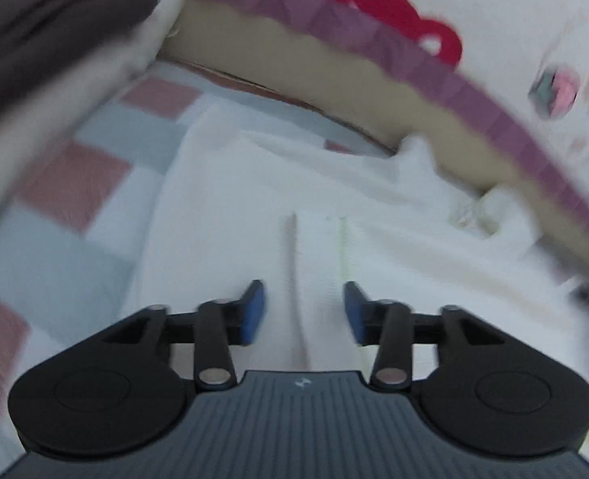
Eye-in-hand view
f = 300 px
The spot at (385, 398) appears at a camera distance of 55 mm.
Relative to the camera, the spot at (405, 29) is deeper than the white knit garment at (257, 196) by 37 mm.
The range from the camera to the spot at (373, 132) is 328 mm.
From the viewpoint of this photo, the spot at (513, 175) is 321 mm away.
